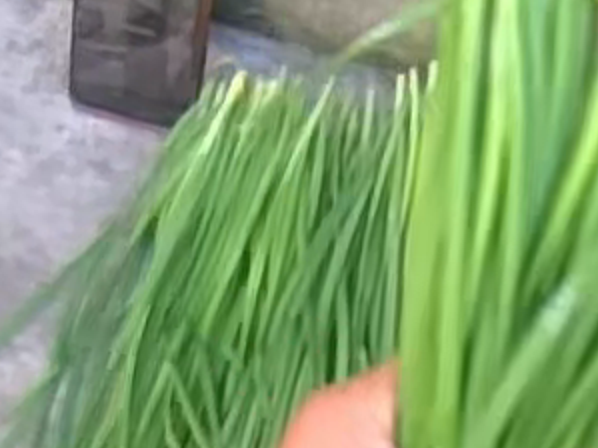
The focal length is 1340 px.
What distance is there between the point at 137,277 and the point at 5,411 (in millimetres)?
98

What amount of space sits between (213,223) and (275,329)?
64 mm

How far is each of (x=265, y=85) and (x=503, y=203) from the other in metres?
0.410

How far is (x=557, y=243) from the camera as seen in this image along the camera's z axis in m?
0.339

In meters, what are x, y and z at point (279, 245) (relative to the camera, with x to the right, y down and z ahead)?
(-0.011, 0.011, 0.696)

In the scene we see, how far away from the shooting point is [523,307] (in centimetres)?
33.8

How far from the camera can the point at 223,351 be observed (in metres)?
0.680

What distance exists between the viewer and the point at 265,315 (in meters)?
0.686

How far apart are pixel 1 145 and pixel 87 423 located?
170 mm

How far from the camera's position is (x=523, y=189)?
0.334 meters

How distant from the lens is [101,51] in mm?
738

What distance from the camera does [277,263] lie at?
0.693 metres

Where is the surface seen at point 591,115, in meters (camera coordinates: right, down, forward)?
(0.072, -0.027, 0.338)

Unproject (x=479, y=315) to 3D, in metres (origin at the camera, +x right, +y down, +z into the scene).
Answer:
(0.044, 0.022, 0.336)

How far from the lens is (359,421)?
351mm

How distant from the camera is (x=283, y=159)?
28.12 inches
